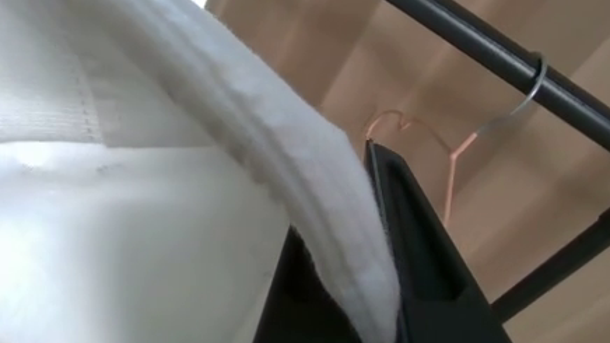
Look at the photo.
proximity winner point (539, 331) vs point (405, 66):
Point (405, 66).
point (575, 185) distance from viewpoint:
55.2cm.
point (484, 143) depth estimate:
57.3cm.
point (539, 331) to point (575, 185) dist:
26.8cm.
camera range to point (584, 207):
56.0cm.
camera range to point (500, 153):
57.2cm.
